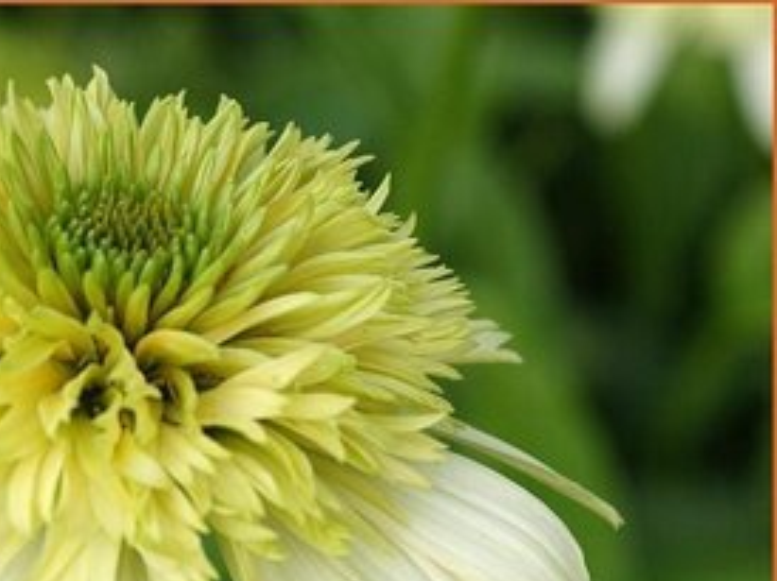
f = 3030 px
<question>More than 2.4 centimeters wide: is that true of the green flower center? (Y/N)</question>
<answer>N</answer>
